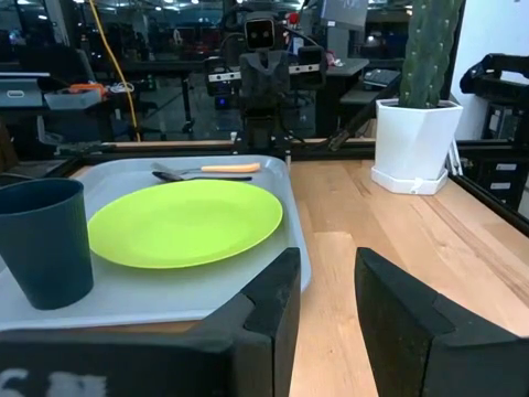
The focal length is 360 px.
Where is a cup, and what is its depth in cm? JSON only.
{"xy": [30, 213], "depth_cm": 28.1}
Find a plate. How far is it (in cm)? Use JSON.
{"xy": [182, 224], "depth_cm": 47.9}
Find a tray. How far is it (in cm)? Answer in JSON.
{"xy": [138, 296], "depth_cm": 35.0}
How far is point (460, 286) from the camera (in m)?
0.365
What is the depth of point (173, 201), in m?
0.539
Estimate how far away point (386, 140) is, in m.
0.577
